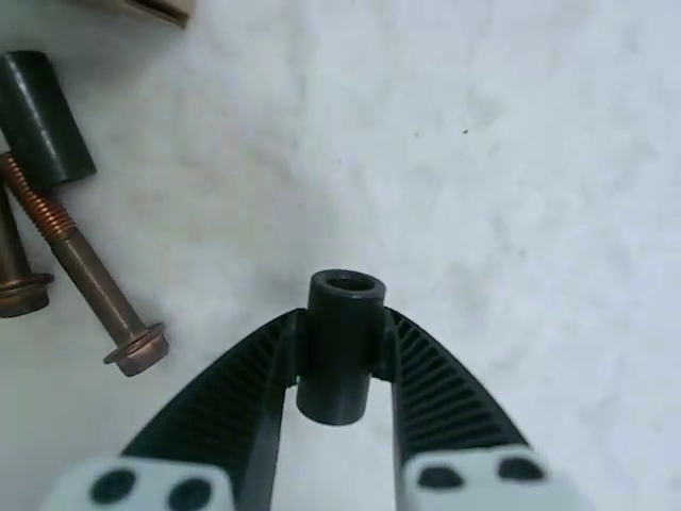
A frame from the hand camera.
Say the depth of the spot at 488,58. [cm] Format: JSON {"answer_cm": 13.0}
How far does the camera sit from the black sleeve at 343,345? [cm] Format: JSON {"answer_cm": 11.7}
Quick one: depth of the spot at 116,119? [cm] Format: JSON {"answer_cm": 13.7}
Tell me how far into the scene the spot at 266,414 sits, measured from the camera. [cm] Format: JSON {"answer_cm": 9.3}
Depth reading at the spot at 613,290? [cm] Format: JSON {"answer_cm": 14.8}
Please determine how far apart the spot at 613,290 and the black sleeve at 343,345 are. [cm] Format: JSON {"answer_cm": 8.9}
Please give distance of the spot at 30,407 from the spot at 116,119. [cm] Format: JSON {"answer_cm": 10.4}
